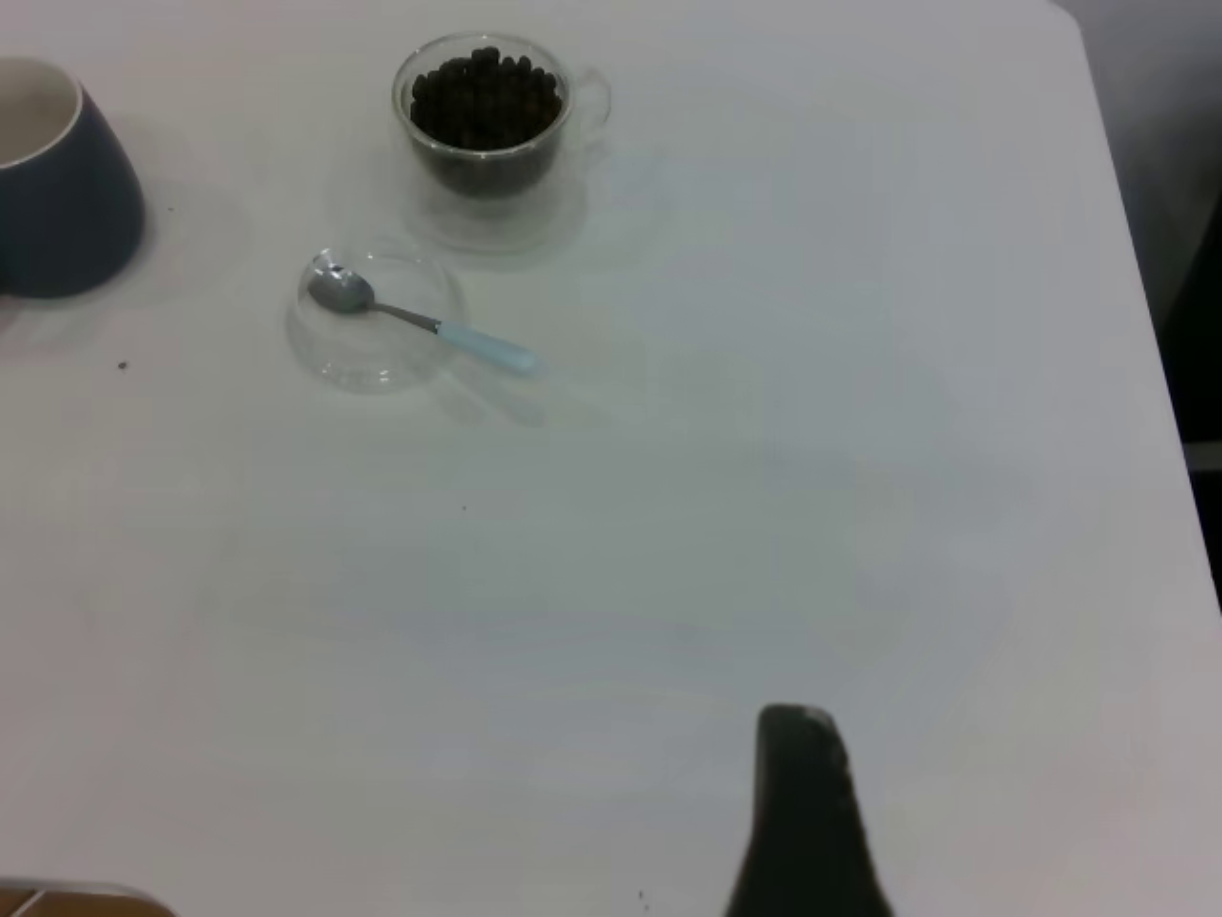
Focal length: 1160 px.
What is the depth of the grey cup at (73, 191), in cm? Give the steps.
True size ≈ 10.1 cm
Edge pixels: (73, 77), (73, 295)
Size in pixels = 295 − 77 = 218 px
Depth = focal length × true size / size in pixels = 1160 × 10.1 / 218 = 53.7 cm
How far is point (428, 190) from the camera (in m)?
0.600
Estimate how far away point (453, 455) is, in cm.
54.1
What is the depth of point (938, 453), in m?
0.547
